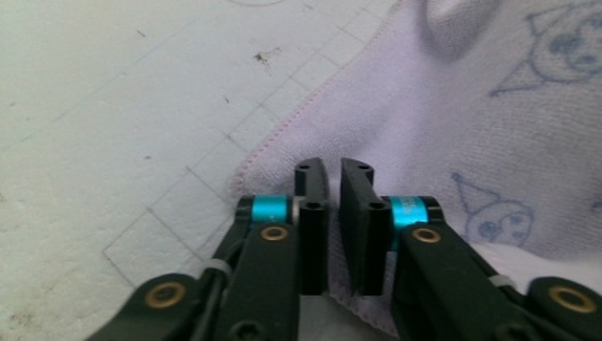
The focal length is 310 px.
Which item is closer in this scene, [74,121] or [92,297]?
[92,297]

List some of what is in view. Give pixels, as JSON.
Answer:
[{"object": "stitched hem", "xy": [284, 121]}]

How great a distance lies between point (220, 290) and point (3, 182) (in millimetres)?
106

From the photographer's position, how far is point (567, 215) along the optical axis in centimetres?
8.9

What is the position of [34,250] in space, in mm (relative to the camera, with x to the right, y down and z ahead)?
(-89, 27, 102)

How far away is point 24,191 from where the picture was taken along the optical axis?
0.110 meters

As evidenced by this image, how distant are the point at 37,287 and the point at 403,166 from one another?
0.125 m

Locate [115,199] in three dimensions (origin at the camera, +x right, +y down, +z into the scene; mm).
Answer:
(-67, 10, 110)

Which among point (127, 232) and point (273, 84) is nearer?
point (127, 232)

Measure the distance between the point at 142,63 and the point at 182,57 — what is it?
0.017 meters

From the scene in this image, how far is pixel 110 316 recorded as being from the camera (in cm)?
9.5

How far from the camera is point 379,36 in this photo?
14.1cm

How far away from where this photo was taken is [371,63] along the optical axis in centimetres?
12.9

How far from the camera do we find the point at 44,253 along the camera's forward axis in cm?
10.1

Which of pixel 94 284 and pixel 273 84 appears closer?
pixel 94 284

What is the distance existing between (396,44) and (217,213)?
0.104 meters

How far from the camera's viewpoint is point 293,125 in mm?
107

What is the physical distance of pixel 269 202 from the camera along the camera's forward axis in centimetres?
8.2
